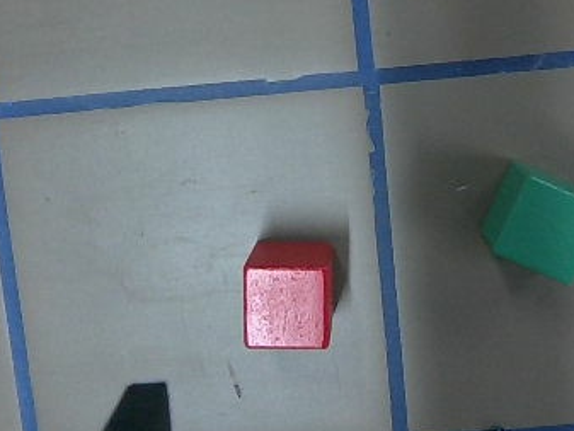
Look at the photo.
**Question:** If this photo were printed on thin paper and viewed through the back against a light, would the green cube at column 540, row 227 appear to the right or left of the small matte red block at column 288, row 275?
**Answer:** left

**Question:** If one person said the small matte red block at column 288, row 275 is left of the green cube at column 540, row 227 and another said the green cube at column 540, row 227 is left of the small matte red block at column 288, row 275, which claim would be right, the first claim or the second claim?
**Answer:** the first claim

